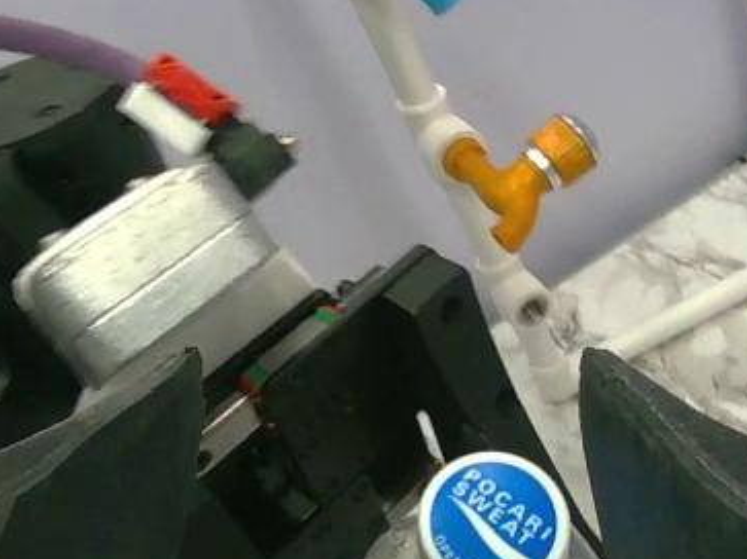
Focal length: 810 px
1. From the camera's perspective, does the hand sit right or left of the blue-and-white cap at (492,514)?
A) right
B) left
B) left
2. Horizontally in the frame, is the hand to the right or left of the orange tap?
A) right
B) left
B) left
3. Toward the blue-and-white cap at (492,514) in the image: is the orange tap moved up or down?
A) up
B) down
B) down
